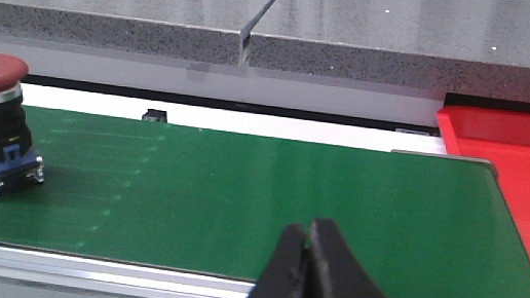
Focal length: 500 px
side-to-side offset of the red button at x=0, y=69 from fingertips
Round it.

17 cm to the left

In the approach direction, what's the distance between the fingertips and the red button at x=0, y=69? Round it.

17 cm

